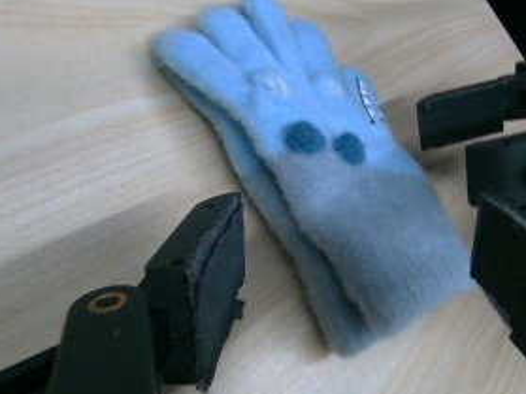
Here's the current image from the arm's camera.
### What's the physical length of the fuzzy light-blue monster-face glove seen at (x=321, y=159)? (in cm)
12.8 centimetres

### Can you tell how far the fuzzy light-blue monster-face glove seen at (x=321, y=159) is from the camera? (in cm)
13.2 centimetres

